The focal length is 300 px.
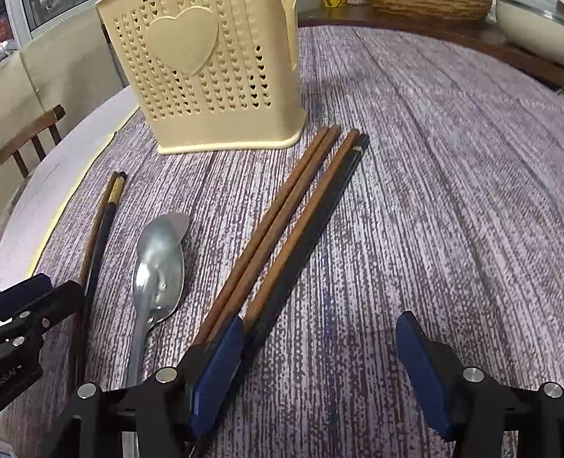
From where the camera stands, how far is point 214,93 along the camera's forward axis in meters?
0.194

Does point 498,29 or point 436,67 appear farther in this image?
point 498,29

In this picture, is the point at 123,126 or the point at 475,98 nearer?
the point at 475,98

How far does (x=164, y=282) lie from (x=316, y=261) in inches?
3.15

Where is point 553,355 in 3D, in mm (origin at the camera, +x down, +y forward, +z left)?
(61, 86, -129)

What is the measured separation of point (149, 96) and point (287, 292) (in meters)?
0.188

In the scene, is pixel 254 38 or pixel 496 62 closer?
pixel 254 38

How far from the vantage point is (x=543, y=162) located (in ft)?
0.559

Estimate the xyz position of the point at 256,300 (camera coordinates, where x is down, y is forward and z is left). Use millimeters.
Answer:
(34, 138, 13)

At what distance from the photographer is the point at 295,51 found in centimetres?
19.8

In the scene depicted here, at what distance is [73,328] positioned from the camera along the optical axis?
0.460 ft

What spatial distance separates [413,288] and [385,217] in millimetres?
48

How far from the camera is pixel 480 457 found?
3.7 centimetres

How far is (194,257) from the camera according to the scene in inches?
6.53

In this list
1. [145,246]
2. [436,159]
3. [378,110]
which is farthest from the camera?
[378,110]

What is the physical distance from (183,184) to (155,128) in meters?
0.067

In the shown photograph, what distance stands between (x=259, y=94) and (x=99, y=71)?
957mm

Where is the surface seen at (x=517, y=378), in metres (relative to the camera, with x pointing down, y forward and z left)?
(0.067, 0.087, -0.103)

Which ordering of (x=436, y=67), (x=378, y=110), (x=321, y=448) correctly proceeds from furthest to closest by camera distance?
(x=436, y=67) → (x=378, y=110) → (x=321, y=448)

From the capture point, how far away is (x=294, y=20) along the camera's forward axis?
0.178 m

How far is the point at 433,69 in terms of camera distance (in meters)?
0.308

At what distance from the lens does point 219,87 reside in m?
0.190

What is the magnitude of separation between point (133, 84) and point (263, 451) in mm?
254
